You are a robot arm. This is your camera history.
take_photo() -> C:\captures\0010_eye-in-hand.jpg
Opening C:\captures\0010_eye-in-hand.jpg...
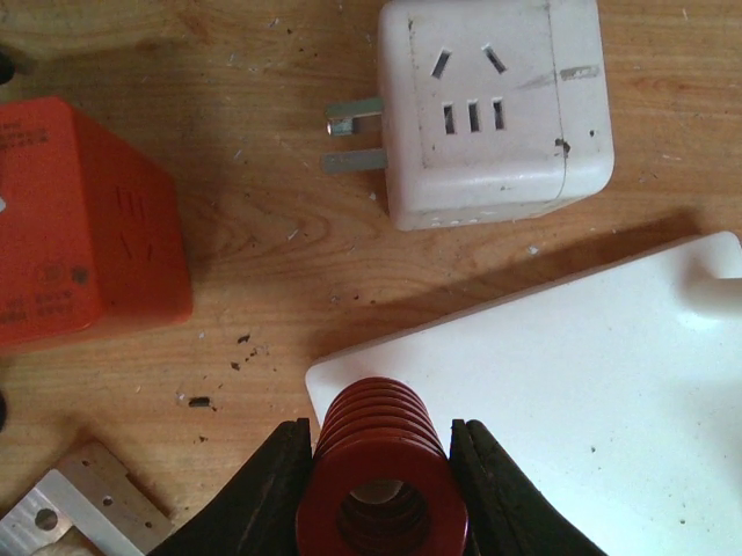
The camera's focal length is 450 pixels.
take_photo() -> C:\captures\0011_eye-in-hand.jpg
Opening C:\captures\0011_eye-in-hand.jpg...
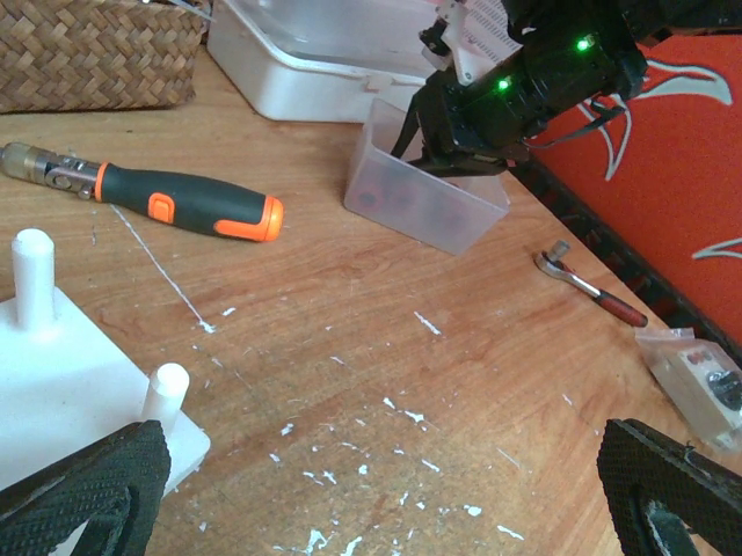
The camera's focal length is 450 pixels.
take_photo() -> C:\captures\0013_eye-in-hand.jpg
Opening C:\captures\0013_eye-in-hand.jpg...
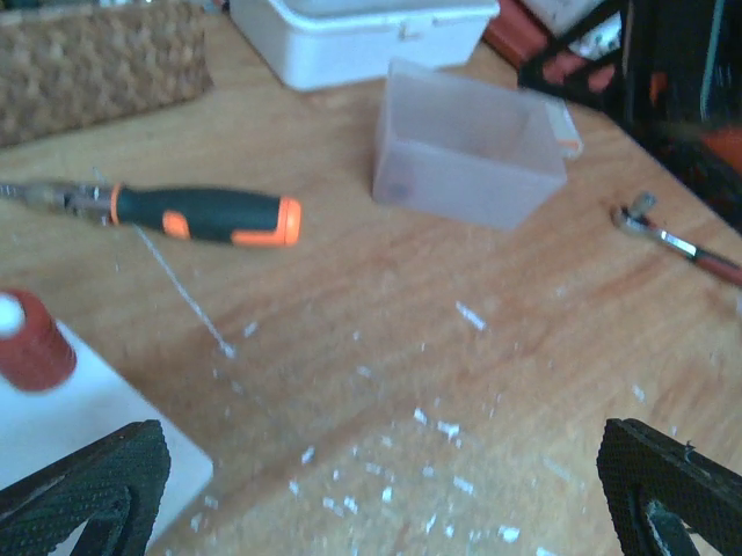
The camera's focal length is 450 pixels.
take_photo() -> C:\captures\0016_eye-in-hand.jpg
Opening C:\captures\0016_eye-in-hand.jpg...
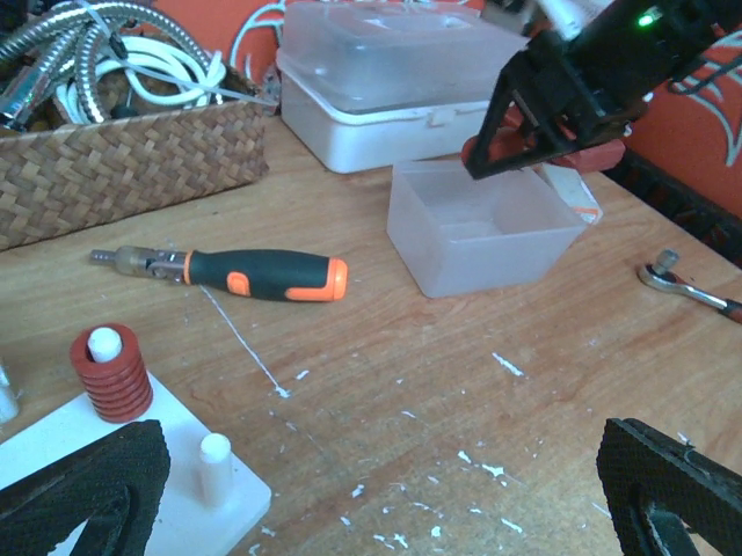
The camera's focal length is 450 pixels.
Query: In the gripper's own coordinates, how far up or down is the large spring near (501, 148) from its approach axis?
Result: up: 19 mm
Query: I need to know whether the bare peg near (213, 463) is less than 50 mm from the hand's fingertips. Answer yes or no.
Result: no
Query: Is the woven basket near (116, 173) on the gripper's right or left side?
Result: left
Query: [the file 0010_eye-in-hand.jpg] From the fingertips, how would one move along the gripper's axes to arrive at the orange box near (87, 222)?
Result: left: 73 mm, up: 38 mm, forward: 34 mm
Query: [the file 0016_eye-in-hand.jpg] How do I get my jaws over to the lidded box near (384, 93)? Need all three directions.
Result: right: 0 mm, up: 49 mm, forward: 413 mm
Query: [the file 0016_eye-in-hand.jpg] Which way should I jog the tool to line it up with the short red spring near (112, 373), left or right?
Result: left
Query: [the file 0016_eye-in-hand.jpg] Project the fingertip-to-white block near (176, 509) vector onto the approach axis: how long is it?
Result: about 81 mm
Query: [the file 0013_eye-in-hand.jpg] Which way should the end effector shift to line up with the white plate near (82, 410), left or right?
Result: left
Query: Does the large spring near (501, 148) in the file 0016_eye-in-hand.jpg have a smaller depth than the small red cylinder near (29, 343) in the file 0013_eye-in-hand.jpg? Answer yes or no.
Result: no
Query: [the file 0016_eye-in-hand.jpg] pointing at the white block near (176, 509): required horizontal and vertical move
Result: left: 104 mm, down: 127 mm
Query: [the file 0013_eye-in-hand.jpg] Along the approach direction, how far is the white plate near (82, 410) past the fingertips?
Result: about 99 mm
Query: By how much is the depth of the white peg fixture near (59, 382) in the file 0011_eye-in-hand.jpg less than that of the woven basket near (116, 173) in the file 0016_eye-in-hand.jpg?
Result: 137 mm
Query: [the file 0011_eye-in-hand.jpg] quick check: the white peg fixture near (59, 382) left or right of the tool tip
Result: left
